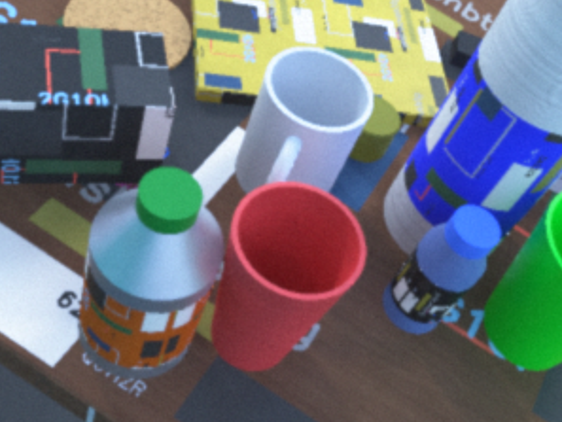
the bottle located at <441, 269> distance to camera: 479 millimetres
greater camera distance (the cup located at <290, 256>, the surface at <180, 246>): the cup located at <290, 256>
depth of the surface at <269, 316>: 418 millimetres
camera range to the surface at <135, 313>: 404 millimetres
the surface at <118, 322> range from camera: 416 millimetres
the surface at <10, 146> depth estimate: 490 millimetres
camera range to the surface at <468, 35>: 707 millimetres
